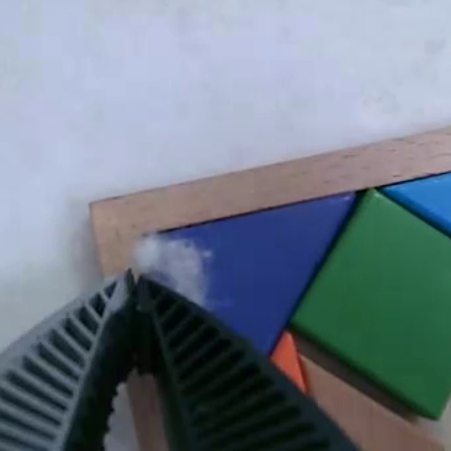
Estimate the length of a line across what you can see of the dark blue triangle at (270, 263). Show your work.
True span ≈ 2.4 cm
Endpoints: (259, 212), (284, 328)
Apparent span = √((284 − 259)² + (328 − 212)²) = 119 px
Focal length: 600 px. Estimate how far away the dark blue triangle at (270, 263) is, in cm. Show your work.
Depth = focal length × true span / apparent span = 600 × 2.4 / 119 = 12.1 cm
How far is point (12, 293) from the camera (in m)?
0.130
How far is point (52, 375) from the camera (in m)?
0.096
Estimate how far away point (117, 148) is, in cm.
13.9
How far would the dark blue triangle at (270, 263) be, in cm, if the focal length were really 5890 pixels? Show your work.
Depth = focal length × true span / apparent span = 5890 × 2.4 / 119 = 118.8 cm
